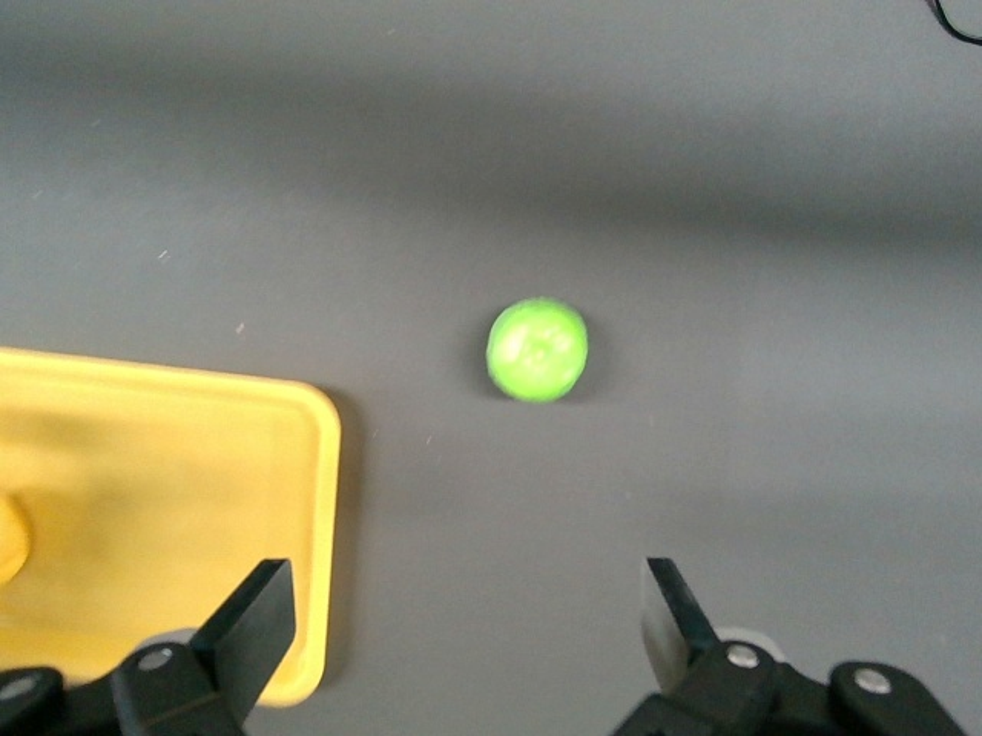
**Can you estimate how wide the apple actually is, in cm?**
7.0 centimetres

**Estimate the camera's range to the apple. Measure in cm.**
38.9 centimetres

